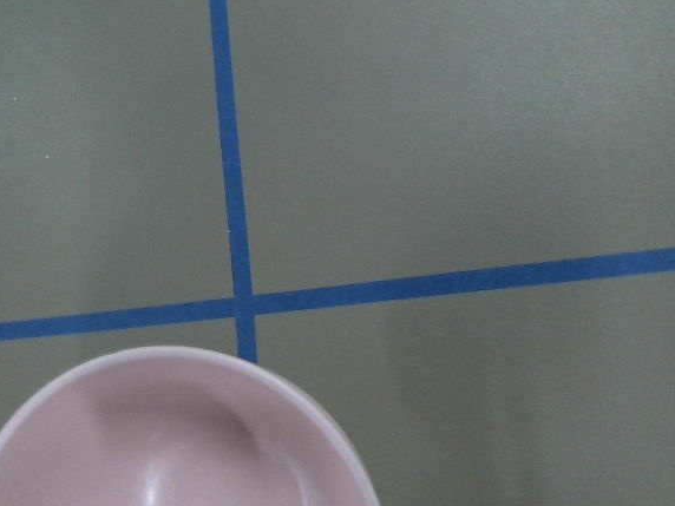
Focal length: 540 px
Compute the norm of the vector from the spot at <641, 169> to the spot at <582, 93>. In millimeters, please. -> 44
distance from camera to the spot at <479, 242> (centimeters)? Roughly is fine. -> 26
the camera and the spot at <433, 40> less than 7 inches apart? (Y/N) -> N
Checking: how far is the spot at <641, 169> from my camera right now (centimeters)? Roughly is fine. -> 25
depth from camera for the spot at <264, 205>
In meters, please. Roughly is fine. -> 0.28
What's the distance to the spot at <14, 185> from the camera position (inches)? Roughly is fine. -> 12
